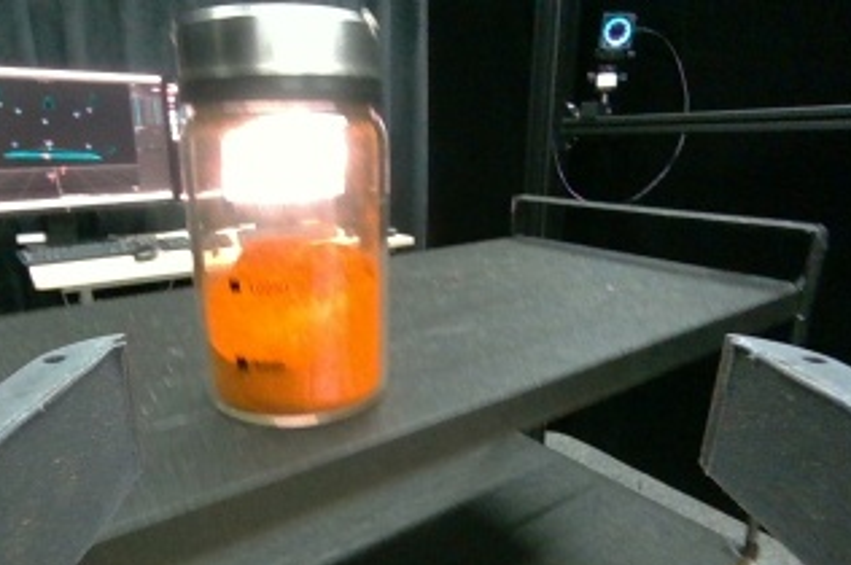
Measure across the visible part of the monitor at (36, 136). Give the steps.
Actual size ≈ 35.0 cm
Edge pixels: (36, 68), (36, 213)
Apparent size = 213 − 68 = 145 px
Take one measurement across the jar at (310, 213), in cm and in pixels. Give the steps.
Actual size ≈ 4.8 cm
Edge pixels: (190, 219), (383, 210)
Apparent size = √((383 − 190)² + (219 − 210)²) = 193 px
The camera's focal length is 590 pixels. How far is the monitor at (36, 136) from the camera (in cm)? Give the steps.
Depth = focal length × actual size / apparent size = 590 × 35.0 / 145 = 142.4 cm
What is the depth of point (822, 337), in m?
1.019
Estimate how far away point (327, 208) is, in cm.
13.5
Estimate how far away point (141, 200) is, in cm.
162.7
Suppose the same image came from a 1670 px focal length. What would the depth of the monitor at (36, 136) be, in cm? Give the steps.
Depth = focal length × actual size / apparent size = 1670 × 35.0 / 145 = 403.1 cm
